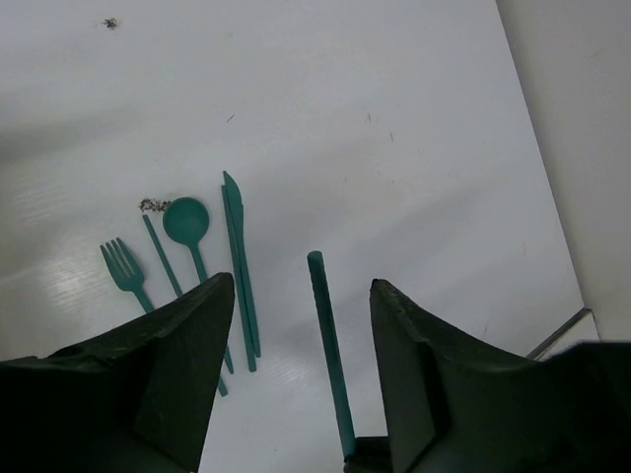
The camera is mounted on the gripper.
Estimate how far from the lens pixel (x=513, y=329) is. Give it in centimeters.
Depth: 56.1 cm.
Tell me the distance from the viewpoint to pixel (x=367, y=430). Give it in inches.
Close to 17.7 in.
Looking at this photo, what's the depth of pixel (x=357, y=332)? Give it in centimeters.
Depth: 44.7 cm.
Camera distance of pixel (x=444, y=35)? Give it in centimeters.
Depth: 52.1 cm.
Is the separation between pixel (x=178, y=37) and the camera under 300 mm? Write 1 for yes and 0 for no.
0
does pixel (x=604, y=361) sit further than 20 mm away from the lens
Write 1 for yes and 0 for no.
1
